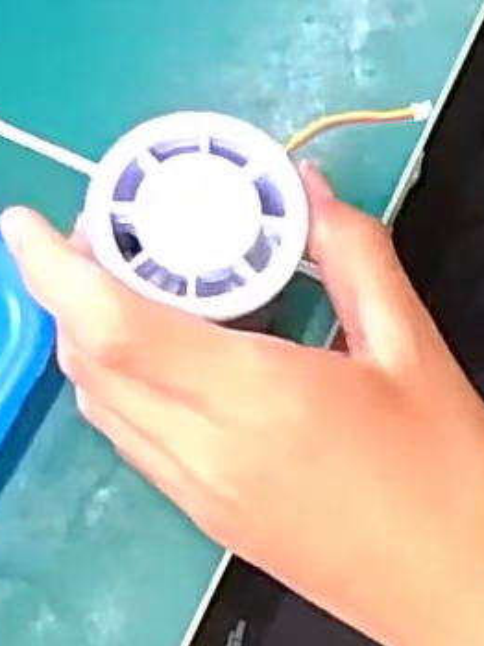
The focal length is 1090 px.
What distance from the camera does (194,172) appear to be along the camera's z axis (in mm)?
292

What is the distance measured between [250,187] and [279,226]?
0.013 meters

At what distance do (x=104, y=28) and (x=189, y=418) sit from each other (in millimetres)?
158

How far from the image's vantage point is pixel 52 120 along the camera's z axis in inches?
13.97

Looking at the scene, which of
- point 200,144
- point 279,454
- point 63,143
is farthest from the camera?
point 63,143

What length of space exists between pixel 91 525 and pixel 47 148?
0.121 meters

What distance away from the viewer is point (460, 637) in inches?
10.66

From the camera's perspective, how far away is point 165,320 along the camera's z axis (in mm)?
265

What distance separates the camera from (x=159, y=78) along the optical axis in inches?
14.25

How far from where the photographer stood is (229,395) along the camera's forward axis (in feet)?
0.859

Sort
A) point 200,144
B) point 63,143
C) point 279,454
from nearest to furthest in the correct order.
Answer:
point 279,454 < point 200,144 < point 63,143

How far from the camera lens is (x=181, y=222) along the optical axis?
0.947 ft

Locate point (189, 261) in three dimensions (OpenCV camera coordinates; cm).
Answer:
(-1.4, -1.6, 28.6)

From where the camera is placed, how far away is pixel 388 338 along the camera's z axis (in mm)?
283

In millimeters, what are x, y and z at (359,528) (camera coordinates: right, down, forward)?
(29, 51, 268)

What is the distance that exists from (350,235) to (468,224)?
0.250 meters

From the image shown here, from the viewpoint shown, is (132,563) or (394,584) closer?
(394,584)

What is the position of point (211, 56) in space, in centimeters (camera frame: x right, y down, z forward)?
(-1.0, -8.7, 36.5)

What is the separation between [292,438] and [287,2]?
174 millimetres

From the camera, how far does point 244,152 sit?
0.972ft

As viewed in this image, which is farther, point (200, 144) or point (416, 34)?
point (416, 34)

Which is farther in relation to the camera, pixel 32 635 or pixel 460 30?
pixel 460 30

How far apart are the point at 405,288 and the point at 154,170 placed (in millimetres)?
73
